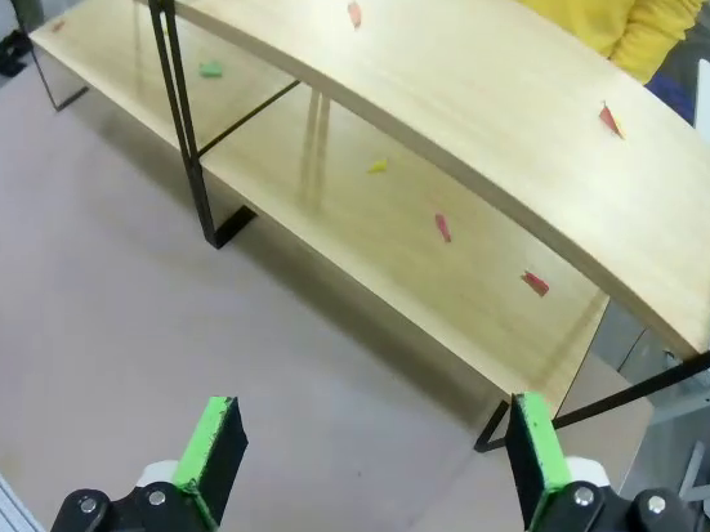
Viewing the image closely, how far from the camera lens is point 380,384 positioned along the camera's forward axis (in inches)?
20.23

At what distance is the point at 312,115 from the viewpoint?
47.9 centimetres

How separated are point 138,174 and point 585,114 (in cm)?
61.9

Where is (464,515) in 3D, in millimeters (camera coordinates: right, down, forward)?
(116, 260, 435)

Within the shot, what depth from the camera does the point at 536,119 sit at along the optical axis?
0.245 m

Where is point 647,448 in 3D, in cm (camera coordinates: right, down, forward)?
(97.7, 59.4, 126.7)

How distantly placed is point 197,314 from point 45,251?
0.271 metres

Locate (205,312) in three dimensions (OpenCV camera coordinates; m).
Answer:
(-0.181, 0.055, 0.549)

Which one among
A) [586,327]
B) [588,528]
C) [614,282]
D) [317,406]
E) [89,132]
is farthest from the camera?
[89,132]

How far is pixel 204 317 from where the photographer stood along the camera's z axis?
54.5 cm

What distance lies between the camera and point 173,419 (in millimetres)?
476

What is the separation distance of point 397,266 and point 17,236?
0.576m

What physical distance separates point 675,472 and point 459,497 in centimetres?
132.4

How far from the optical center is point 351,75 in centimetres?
23.7

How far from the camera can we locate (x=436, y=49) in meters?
0.261

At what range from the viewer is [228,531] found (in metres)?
0.416

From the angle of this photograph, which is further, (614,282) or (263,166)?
(263,166)

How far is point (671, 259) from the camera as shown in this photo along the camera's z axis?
214 millimetres

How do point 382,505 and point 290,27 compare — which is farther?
point 382,505

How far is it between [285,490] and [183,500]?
1.328 ft

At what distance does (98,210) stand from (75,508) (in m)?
0.643

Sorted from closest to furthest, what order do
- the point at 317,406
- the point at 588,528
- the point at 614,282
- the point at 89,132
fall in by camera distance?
the point at 588,528, the point at 614,282, the point at 317,406, the point at 89,132

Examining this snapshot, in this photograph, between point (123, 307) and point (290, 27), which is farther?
point (123, 307)
